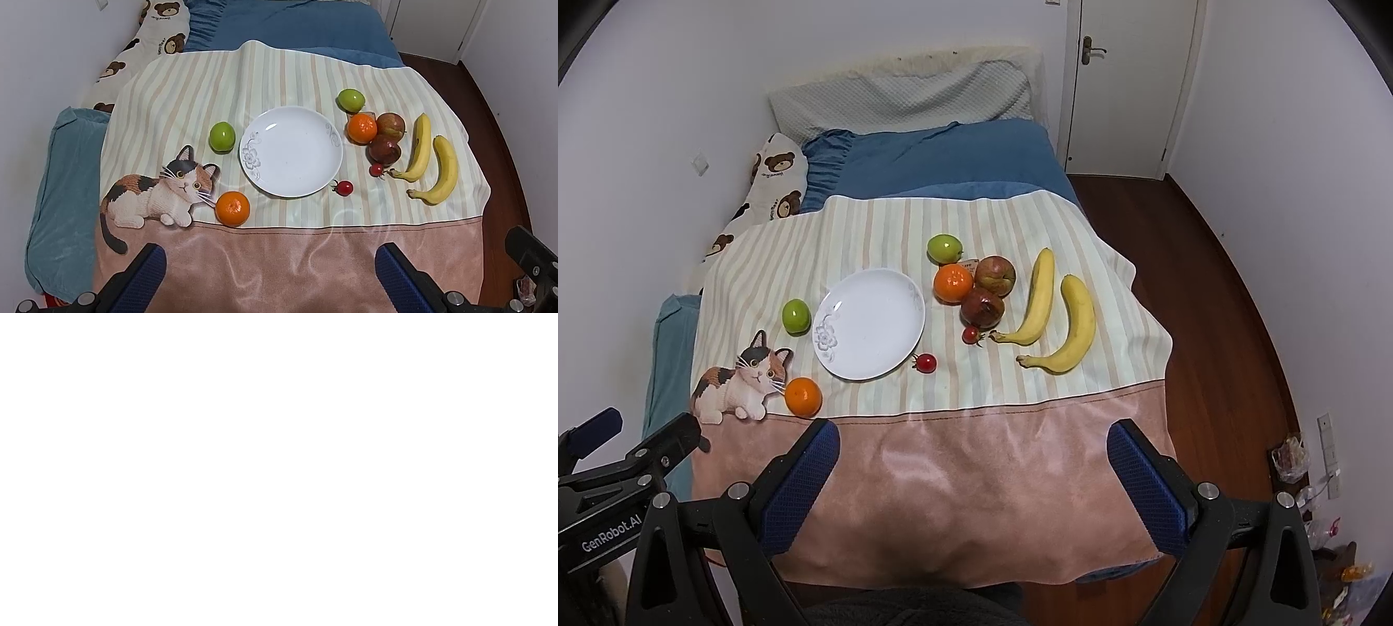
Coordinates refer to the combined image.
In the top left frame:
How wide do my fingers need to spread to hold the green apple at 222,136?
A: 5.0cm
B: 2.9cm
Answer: A
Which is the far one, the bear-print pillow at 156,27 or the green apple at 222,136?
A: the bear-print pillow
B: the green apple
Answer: A
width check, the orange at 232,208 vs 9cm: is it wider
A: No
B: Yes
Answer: A
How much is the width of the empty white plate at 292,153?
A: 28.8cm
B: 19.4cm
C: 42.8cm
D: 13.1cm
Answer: B
